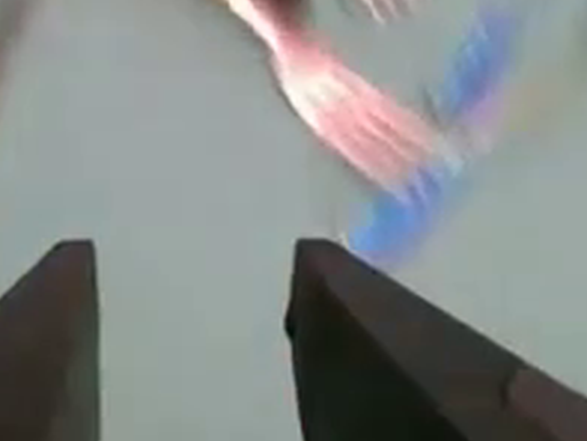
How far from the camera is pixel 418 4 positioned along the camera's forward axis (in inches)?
13.99

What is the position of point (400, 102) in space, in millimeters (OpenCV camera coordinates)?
(36, -42, 349)

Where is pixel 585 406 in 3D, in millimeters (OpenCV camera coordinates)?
(20, 13, 75)

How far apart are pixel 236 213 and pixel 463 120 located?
87 millimetres

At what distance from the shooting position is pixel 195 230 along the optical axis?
32.6 cm

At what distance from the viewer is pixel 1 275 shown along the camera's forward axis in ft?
1.014

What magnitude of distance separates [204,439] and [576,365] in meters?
0.128

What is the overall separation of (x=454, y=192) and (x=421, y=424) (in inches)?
10.86

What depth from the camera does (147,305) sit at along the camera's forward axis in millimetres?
319

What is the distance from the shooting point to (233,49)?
0.338 meters

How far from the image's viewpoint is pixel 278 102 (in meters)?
0.339

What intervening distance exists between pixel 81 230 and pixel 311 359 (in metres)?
0.228

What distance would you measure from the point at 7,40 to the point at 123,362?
11.7 centimetres

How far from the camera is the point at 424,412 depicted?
0.251ft

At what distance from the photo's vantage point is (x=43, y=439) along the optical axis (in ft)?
0.209

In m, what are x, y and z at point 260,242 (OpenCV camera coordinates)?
(-0.012, 0.007, 0.331)

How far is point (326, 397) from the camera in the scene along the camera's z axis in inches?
3.86
